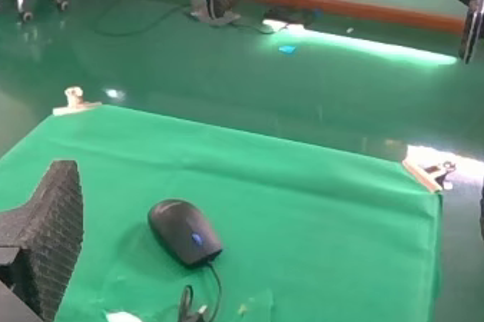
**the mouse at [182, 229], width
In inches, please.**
2.4

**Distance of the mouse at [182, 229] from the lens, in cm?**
72.0

